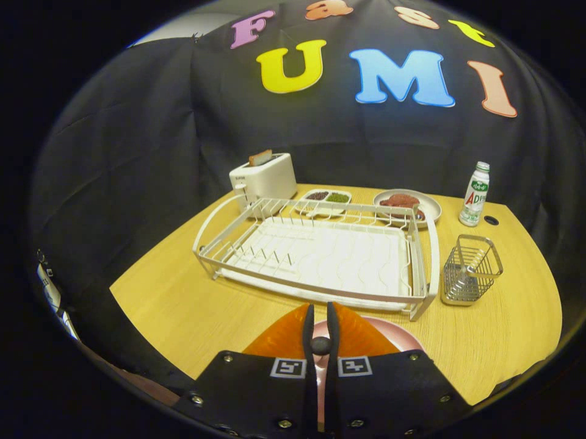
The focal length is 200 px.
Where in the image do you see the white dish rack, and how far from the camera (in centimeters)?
[316, 256], 40.4 centimeters

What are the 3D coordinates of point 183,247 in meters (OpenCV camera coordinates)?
(-0.344, 0.093, 0.550)

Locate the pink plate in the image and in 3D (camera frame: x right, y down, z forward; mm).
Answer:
[398, 336], at (131, 176, 188)

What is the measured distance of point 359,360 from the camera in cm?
5.9

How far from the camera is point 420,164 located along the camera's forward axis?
1.897 feet

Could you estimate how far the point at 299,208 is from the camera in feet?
1.978

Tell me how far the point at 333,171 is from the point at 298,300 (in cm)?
60.2

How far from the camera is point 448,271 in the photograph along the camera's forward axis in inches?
9.81

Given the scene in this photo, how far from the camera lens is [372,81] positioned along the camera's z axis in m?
0.492

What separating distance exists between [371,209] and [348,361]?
0.399 metres

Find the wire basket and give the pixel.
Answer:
(470,269)

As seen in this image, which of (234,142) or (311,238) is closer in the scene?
(311,238)

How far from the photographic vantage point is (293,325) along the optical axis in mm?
103

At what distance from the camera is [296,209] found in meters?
0.600

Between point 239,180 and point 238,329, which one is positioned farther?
point 239,180

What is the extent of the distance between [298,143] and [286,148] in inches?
2.27

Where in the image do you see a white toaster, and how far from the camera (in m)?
(265,177), 0.542 m

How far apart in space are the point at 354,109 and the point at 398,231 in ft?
1.699

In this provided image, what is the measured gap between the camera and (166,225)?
33.71 inches

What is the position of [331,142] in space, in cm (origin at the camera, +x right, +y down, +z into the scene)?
(13.5, -33.5, 69.9)

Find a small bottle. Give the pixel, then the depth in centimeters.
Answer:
(475, 194), 34.4 centimeters

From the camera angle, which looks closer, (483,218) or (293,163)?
(483,218)

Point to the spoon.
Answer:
[321, 346]
